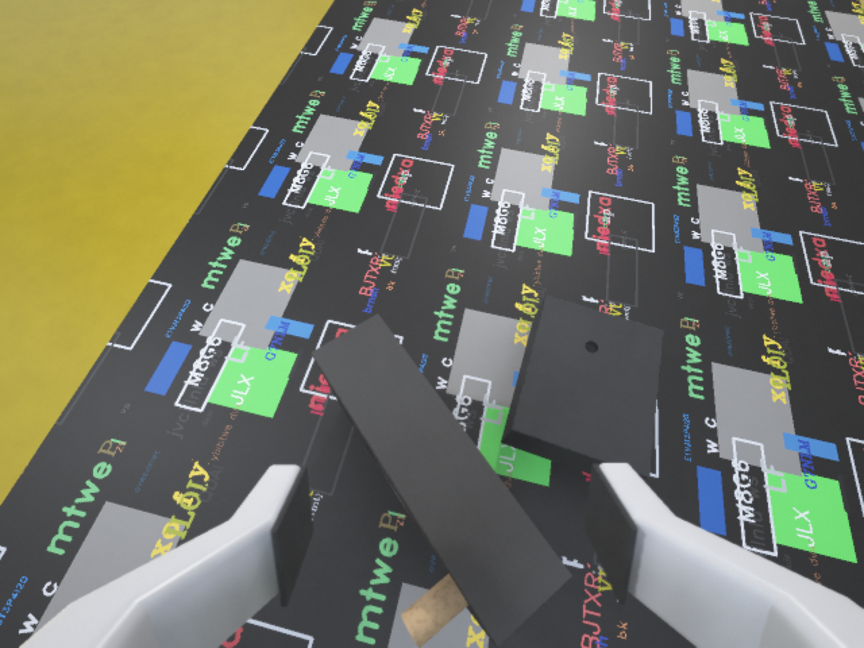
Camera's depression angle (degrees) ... 62
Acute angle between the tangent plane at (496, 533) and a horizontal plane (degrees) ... 0
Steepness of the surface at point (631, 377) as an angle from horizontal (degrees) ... 0
